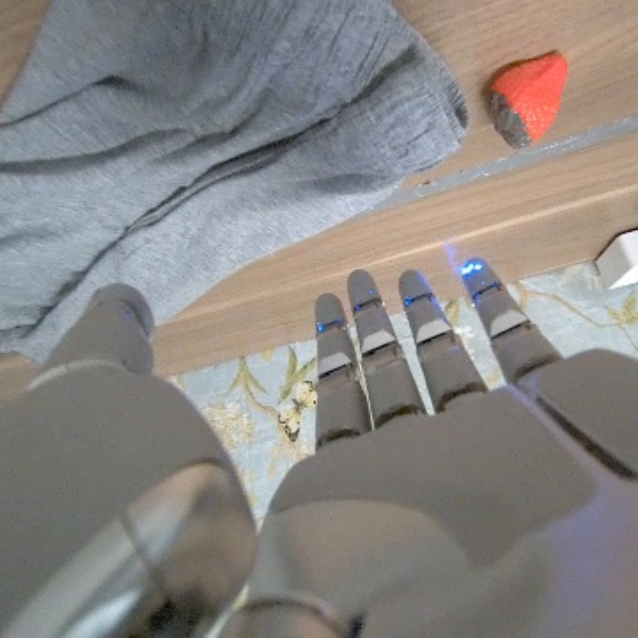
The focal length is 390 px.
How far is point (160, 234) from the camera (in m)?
0.27
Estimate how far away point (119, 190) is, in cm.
24.7
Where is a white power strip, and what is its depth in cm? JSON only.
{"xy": [637, 259], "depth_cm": 48.2}
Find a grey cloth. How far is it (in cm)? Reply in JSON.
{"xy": [215, 123], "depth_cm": 20.5}
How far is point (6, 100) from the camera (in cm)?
19.6
